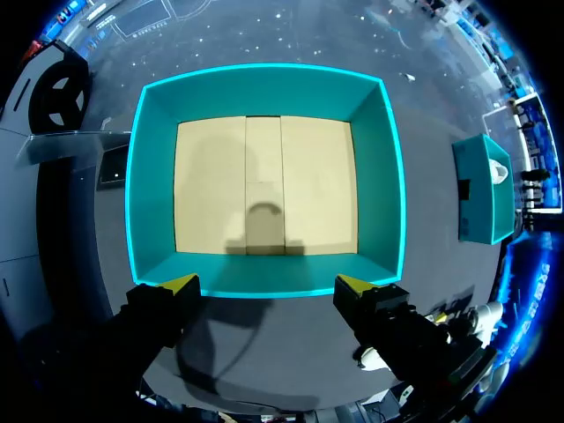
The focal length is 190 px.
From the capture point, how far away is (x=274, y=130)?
13.03 inches

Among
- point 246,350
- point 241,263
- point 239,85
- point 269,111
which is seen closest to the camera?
point 239,85

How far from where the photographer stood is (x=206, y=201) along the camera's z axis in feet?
1.079

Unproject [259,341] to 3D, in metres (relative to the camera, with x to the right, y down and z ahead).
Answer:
(-0.033, 0.291, 0.338)

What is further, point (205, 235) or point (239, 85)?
point (205, 235)

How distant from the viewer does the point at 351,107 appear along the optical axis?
0.284 m

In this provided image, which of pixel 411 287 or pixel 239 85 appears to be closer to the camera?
pixel 239 85

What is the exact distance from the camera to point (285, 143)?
33.2cm

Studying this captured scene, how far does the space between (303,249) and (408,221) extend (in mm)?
257

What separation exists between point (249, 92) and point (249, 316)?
0.415 m

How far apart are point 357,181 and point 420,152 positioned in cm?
22.7

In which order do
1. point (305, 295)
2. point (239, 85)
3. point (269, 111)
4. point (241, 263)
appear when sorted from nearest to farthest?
point (305, 295) → point (239, 85) → point (241, 263) → point (269, 111)

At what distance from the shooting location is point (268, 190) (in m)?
0.332

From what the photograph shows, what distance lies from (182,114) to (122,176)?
0.212 m

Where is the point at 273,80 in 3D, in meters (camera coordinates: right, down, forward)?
(-0.001, -0.190, 0.227)

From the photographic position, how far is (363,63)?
0.341 meters

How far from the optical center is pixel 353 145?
1.101 feet

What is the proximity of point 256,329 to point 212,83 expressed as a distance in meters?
0.461

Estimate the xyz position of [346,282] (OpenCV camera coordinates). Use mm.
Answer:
(42, 42, 97)

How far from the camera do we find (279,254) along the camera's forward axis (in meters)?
0.332

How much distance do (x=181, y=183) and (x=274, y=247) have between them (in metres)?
0.215

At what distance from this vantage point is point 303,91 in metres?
0.252
